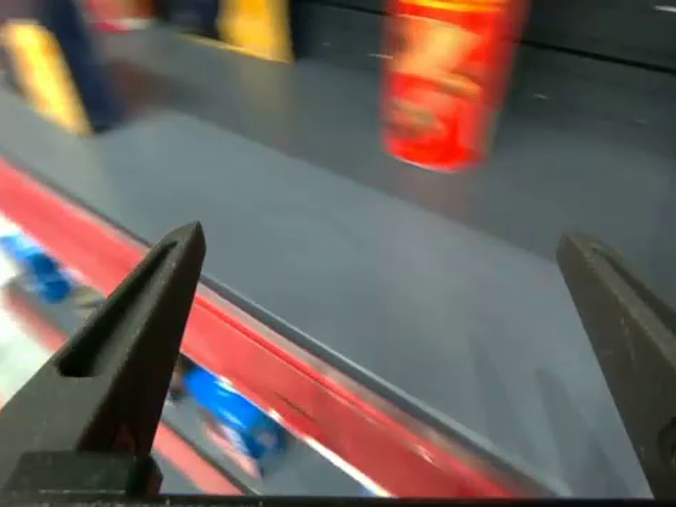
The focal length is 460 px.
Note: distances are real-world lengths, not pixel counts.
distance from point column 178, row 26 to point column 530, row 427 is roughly 57.2 centimetres
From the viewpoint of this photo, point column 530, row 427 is 20.5 centimetres away.
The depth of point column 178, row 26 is 55.4 centimetres.
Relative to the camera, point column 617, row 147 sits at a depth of 36.6 centimetres.
